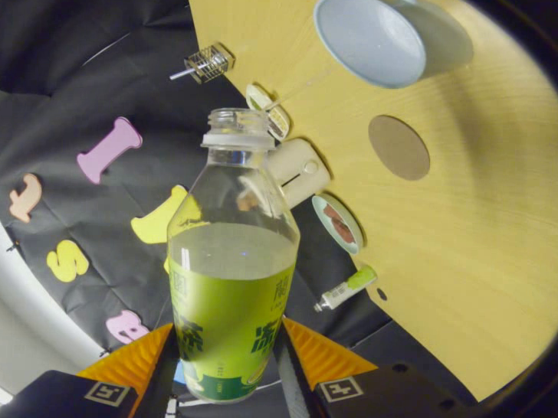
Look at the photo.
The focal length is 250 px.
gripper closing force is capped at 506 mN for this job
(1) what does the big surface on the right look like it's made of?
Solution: it looks like light-colored wood.
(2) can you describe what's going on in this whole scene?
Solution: a gripper with orange ribbed fingers is around a clear bottle with a green label, and the bottle has no cap on. behind it is a light wooden surface with a pale blue cup and a few small items along its edge. colorful foam-like letter shapes are scattered on a black sheet to the left.
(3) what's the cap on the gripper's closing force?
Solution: 506 mN
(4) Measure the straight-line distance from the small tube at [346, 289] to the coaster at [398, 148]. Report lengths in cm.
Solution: 50.4 cm
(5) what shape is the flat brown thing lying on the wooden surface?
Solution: round, like a disc
